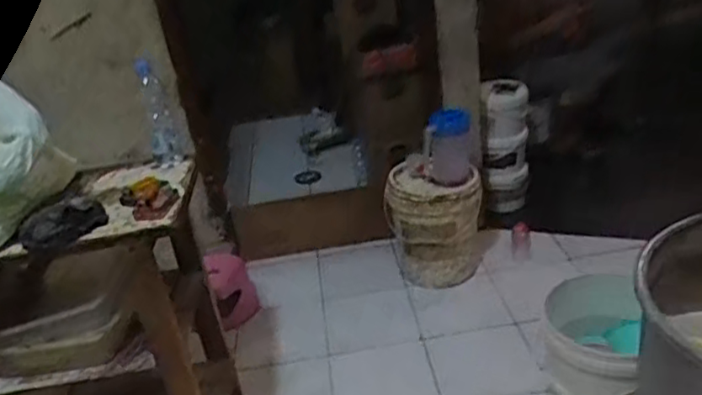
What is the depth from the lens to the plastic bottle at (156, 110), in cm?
148.7
